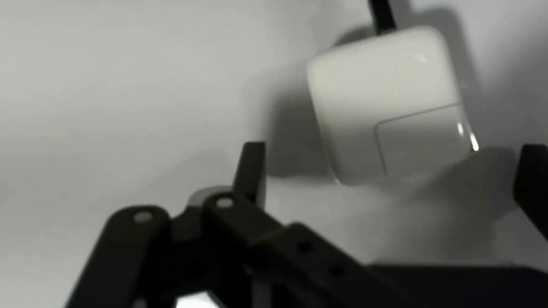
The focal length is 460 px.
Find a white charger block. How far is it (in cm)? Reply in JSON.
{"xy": [396, 132], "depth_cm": 14.1}
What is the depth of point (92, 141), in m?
0.18
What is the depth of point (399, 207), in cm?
16.9
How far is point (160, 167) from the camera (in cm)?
17.9
